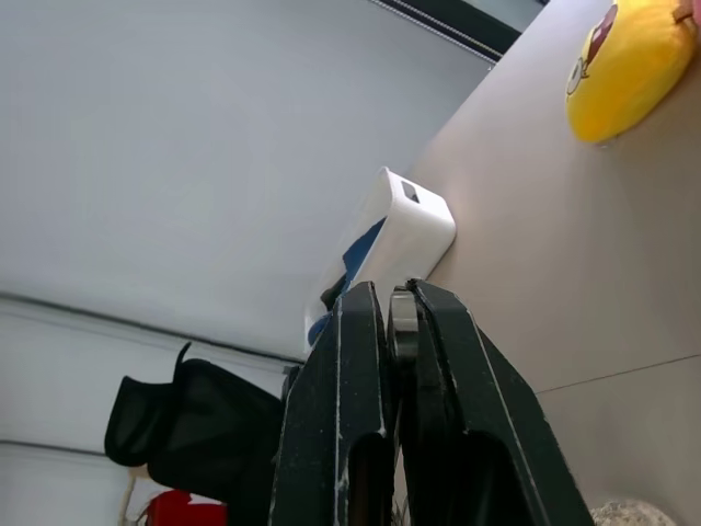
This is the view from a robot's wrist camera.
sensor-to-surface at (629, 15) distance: 26.1 cm
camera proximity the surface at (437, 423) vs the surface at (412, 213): the surface at (437, 423)
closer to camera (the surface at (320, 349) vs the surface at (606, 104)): the surface at (320, 349)
